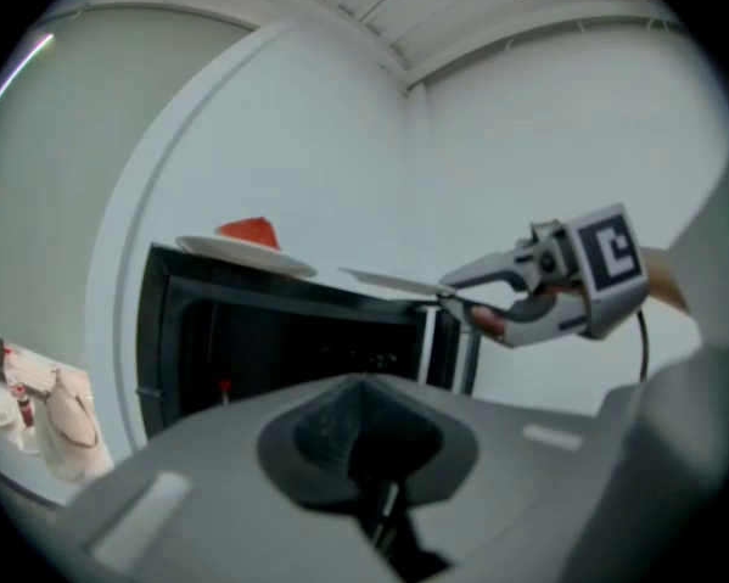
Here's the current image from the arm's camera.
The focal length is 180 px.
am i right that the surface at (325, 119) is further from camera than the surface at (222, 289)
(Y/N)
Y
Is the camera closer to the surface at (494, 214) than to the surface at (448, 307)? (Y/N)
N
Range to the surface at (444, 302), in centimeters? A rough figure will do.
20 cm
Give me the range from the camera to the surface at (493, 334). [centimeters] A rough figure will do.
13 cm
